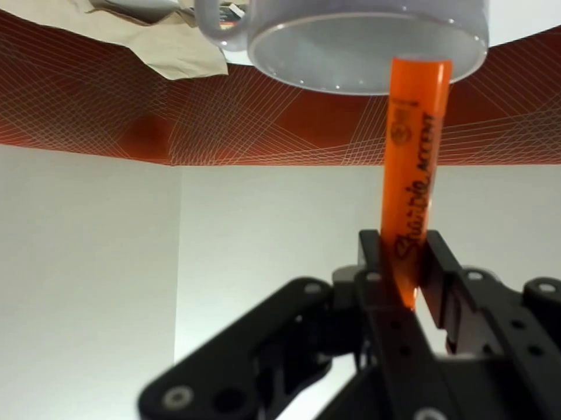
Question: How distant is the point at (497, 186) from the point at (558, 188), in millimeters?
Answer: About 151 mm.

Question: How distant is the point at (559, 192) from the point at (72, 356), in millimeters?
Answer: About 1580 mm.

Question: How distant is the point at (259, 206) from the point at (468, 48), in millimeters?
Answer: About 1458 mm.

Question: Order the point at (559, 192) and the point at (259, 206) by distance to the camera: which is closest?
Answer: The point at (559, 192).

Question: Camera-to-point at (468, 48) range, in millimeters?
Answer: About 155 mm.

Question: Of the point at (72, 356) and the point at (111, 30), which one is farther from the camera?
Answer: The point at (72, 356).

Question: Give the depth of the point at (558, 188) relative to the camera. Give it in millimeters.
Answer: About 1089 mm.

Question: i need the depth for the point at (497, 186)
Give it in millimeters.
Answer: About 1162 mm.

